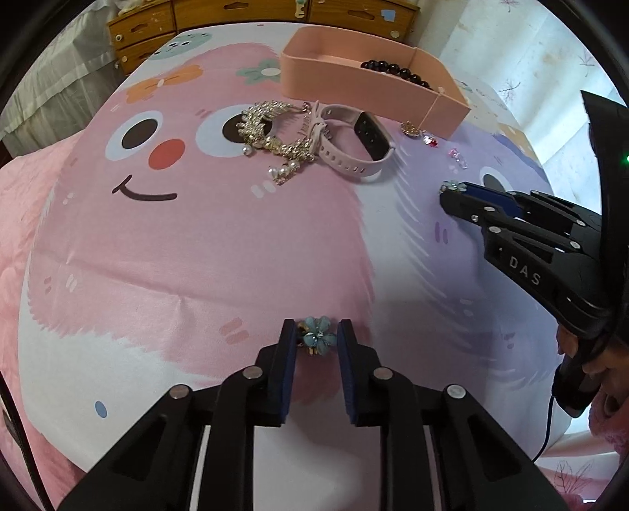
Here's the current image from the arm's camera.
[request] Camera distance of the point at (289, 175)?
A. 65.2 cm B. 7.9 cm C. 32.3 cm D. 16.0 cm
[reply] D.
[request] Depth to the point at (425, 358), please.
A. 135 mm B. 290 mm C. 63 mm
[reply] A.
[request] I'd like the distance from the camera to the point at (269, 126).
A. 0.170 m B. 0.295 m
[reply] A.
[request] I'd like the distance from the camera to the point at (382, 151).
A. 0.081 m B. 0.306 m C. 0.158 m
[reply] C.
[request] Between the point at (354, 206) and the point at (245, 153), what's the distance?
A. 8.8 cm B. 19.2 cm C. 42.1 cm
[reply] A.
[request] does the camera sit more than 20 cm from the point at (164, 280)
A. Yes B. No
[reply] B.
